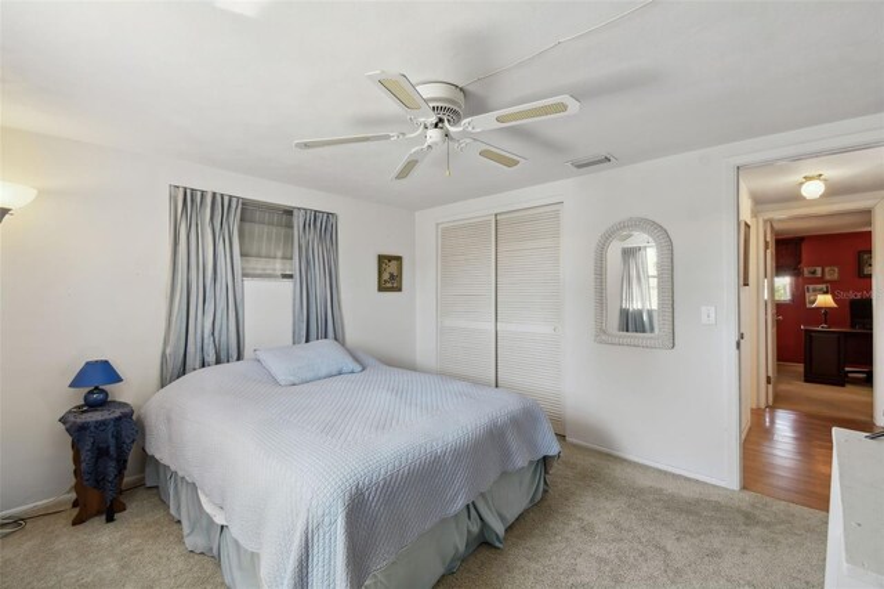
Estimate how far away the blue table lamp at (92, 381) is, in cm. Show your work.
Edges: (112, 364), (82, 405)
True span: about 29.8 cm
Span in the image = sqrt((112 - 82)^2 + (405 - 364)^2) = 51 px
Focal length: about 410 px
Distance = focal length * true span / span in the image = 410 * 29.8 / 51 = 239.6 cm
